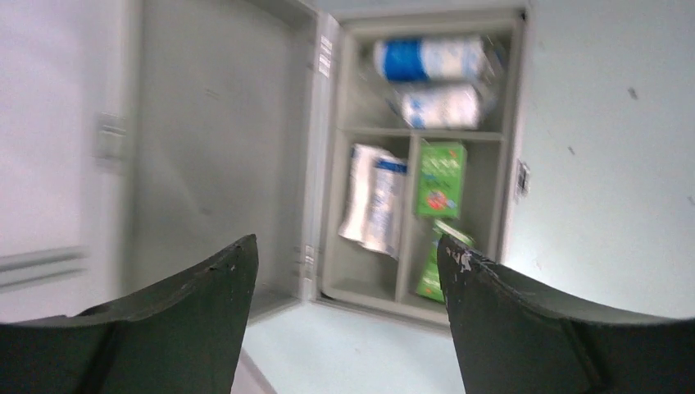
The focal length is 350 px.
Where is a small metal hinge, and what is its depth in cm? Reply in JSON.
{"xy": [522, 171], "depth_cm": 25.4}
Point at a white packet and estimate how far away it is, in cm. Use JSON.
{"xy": [368, 153], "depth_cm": 31.8}
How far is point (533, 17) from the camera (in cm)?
24.7
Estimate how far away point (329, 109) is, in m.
0.309
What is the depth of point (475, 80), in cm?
27.3
